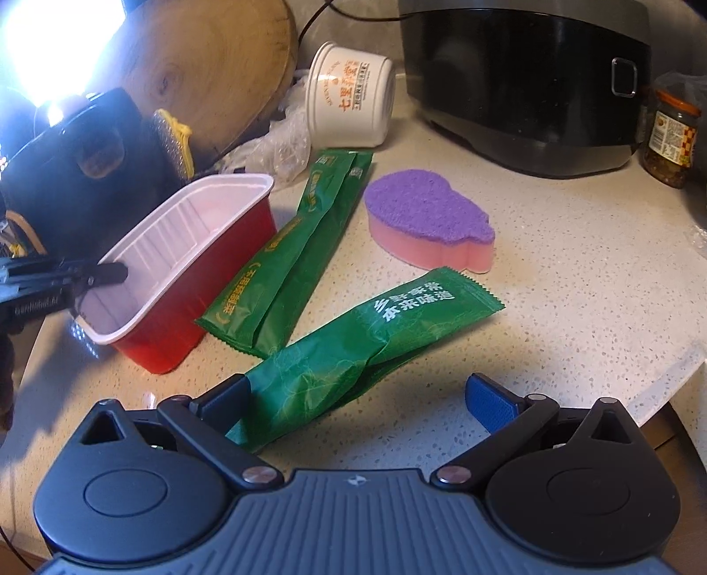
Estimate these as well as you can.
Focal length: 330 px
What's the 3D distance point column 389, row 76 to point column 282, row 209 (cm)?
18.5 cm
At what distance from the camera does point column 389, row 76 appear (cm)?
29.3 cm
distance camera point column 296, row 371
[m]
0.140 m
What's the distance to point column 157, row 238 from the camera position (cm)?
25.0 cm
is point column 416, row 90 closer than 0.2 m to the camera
nope
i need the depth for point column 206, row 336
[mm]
209 mm
